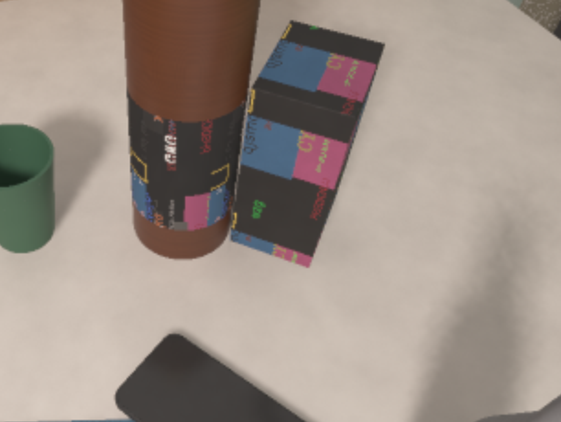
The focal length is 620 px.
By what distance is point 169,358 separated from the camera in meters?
0.460

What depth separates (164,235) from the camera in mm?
509

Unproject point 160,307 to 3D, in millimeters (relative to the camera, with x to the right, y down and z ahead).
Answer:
(-98, 78, 497)

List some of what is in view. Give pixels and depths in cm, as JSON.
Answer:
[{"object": "bottle", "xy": [189, 54], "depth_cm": 37.8}, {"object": "box", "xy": [301, 138], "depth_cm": 44.8}]

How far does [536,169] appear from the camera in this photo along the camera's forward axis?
67.2 cm

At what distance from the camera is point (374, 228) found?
0.589 metres

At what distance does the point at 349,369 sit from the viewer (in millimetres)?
489

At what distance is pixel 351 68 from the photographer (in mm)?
458

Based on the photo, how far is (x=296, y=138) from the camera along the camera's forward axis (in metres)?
0.450

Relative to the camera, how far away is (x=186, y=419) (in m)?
0.431
